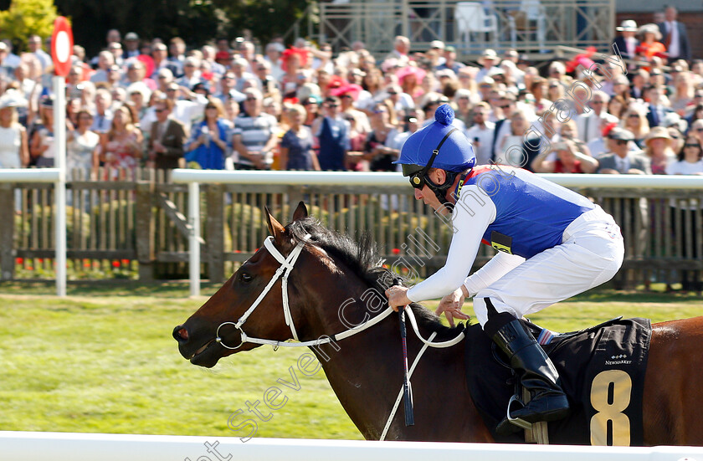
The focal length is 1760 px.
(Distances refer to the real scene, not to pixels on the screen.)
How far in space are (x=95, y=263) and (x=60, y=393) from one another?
6851 millimetres

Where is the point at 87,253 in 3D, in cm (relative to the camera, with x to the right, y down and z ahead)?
(-266, 24, 1766)

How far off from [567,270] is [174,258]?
11.2 meters

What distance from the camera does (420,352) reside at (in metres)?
6.61

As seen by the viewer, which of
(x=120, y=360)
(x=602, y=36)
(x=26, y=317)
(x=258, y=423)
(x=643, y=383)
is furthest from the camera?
(x=602, y=36)

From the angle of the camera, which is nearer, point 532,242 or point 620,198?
point 532,242

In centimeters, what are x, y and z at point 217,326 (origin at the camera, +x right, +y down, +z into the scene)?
(-54, 39, 708)

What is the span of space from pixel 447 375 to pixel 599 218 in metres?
0.81

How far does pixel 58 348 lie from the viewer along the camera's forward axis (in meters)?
12.9

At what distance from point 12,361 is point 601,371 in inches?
281

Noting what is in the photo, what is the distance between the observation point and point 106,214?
58.2ft

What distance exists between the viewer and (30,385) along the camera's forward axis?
36.8ft

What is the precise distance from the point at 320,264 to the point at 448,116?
835 millimetres

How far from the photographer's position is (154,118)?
740 inches

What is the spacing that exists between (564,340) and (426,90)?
45.4 ft

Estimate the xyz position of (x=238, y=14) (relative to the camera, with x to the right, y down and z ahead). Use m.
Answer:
(-2.25, -4.32, 35.09)

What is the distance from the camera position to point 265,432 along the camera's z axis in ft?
30.9

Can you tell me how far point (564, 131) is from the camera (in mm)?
16703

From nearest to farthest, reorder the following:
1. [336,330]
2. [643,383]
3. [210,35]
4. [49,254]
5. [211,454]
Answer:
1. [211,454]
2. [643,383]
3. [336,330]
4. [49,254]
5. [210,35]

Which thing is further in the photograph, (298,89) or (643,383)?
(298,89)

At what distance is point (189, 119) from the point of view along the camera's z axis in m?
19.3

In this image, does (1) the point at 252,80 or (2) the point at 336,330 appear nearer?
(2) the point at 336,330

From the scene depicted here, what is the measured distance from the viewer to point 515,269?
6430 mm
